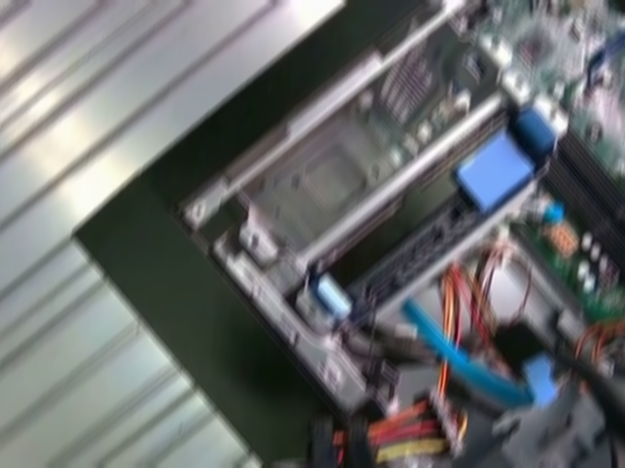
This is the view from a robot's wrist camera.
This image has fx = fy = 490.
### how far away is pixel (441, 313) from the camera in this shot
around 13.5 in

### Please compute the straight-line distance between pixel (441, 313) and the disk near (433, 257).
around 5.8 in

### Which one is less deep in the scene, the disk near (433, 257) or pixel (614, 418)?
the disk near (433, 257)

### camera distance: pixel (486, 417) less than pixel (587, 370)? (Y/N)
N

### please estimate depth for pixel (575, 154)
around 13.2 in

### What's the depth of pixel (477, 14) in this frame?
around 13.2 in

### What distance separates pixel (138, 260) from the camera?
around 7.1 in

